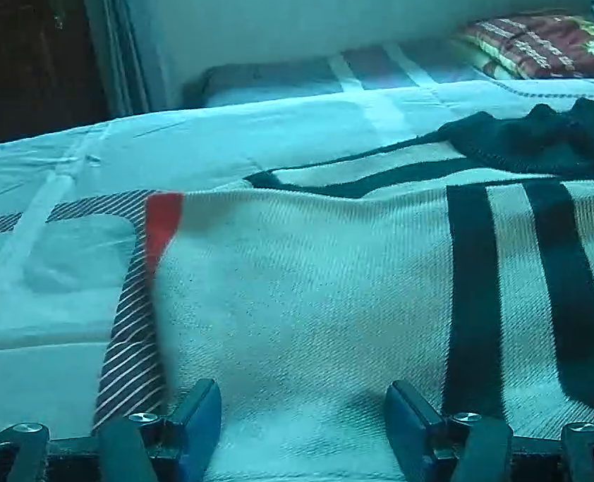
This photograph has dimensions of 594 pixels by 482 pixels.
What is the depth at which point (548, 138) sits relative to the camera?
270 millimetres

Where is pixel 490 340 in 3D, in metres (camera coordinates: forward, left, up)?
(0.148, -0.058, -0.029)

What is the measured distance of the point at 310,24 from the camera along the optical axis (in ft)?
5.547

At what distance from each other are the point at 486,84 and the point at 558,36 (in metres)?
1.105

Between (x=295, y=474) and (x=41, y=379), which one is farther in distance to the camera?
(x=41, y=379)

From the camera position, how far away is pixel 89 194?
0.297 meters

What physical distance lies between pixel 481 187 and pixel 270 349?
110mm

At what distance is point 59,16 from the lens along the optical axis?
5.208 ft

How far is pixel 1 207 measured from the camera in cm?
30.3

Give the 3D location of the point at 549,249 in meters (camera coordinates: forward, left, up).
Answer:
(0.172, -0.089, -0.002)

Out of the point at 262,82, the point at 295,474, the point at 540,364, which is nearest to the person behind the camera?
the point at 295,474

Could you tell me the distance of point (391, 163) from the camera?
269 millimetres

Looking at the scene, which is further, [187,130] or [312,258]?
[187,130]

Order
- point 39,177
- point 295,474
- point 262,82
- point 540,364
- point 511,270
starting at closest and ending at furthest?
point 295,474, point 540,364, point 511,270, point 39,177, point 262,82

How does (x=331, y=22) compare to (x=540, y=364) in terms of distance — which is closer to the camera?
(x=540, y=364)

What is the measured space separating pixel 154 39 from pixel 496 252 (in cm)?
161.8

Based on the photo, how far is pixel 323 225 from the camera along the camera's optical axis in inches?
7.77

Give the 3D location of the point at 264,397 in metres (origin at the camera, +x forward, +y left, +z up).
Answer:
(0.143, 0.009, -0.044)

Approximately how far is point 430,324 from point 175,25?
1.734 m

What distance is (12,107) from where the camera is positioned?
172.6cm

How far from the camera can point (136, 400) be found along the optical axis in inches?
6.50

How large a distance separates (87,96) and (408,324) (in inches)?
72.89

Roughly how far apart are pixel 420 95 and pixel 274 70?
1.329 m
